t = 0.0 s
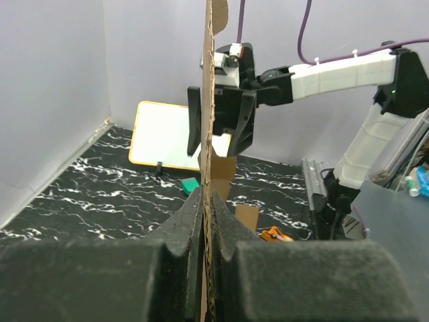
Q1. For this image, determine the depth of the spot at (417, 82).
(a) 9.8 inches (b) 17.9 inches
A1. b

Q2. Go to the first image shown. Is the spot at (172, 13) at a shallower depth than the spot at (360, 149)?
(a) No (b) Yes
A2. a

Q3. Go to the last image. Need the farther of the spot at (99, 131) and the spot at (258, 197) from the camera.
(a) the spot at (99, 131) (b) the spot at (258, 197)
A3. a

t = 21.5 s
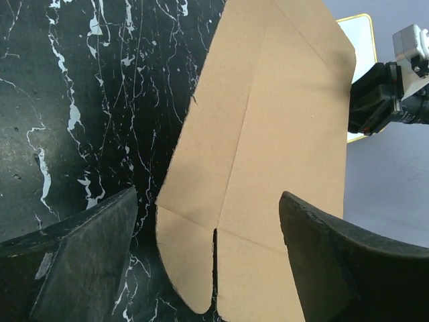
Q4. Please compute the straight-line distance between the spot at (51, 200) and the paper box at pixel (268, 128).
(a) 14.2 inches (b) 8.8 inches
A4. b

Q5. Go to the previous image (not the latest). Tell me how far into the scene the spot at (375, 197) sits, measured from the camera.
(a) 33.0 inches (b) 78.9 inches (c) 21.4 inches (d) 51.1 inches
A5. a

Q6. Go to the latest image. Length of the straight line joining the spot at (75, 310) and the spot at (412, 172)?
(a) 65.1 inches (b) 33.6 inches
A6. b

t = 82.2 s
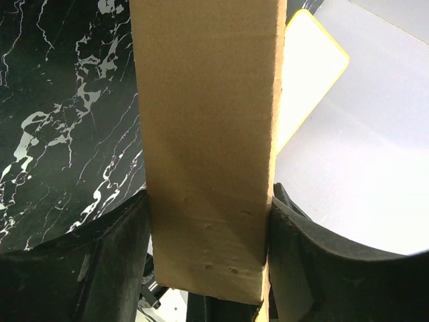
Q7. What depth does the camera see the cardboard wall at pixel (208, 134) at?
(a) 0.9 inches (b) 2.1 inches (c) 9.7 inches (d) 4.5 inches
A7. d

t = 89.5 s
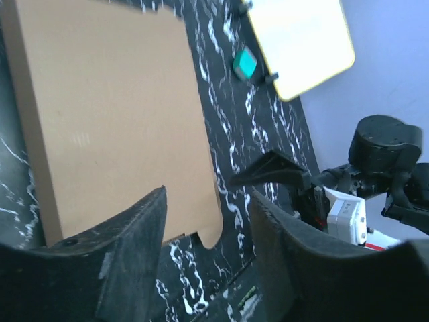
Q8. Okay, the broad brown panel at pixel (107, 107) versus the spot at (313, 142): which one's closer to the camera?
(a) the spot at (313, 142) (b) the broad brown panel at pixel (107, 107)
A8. b

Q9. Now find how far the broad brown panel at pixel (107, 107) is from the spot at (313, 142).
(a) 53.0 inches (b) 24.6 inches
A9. b

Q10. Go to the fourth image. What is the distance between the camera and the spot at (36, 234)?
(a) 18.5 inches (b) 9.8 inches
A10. b

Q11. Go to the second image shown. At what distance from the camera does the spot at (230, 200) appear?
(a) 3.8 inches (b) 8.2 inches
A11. b

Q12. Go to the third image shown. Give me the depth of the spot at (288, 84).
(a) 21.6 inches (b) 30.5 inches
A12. a

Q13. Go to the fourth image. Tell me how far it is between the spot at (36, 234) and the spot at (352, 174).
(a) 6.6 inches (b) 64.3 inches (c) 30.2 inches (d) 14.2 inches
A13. d

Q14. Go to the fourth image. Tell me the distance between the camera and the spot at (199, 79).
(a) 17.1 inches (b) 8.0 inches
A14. a

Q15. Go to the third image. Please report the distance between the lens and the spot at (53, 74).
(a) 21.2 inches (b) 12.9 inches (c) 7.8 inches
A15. c

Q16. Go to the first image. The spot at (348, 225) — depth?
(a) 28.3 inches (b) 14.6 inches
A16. a

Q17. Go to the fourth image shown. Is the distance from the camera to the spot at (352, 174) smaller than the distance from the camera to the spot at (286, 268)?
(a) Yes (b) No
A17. b

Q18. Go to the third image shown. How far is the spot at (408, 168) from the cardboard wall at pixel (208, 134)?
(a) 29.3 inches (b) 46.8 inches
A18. a

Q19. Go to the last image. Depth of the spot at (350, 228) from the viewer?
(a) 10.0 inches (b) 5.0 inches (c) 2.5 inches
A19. a

